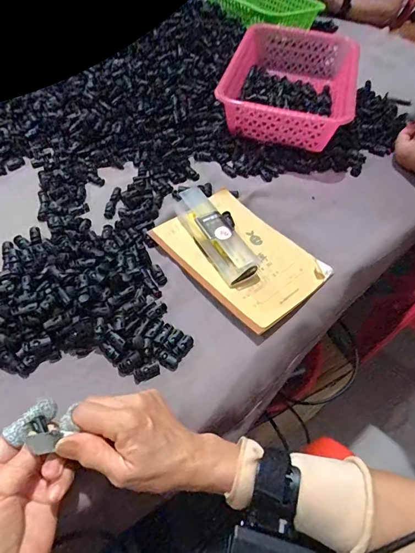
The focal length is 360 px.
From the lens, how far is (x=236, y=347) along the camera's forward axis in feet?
1.348

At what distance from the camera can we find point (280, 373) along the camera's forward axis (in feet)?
1.431

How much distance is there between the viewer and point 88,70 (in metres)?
0.656

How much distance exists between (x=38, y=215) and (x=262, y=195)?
32.1 cm

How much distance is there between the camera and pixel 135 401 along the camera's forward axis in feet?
1.011

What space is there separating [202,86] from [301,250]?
1.178 ft

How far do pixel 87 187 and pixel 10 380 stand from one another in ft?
1.011

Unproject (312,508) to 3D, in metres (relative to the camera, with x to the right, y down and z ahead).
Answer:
(0.085, 0.187, 0.291)

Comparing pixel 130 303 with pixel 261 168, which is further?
pixel 261 168

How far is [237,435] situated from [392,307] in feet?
1.812

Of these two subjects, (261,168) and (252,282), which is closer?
(252,282)

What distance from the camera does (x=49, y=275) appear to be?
42.1 cm

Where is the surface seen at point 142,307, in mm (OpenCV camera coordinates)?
(-75, 35, 417)

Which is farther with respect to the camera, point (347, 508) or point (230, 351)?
point (230, 351)

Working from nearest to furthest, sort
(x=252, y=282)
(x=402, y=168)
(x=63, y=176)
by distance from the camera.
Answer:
1. (x=252, y=282)
2. (x=63, y=176)
3. (x=402, y=168)

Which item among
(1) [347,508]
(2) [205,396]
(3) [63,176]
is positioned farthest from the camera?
(3) [63,176]

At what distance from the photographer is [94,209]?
0.522 m

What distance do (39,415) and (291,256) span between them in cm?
33.9

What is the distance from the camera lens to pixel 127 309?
0.407m

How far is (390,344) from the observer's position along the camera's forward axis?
0.858 m

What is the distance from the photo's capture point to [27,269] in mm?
430

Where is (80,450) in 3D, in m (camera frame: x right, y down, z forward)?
(-0.100, 0.137, 0.283)

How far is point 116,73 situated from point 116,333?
1.614 ft
